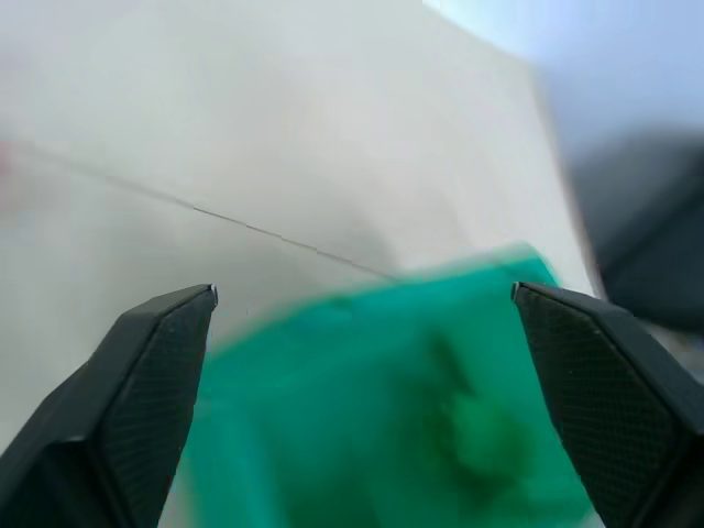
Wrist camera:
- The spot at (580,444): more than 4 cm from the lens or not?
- Yes
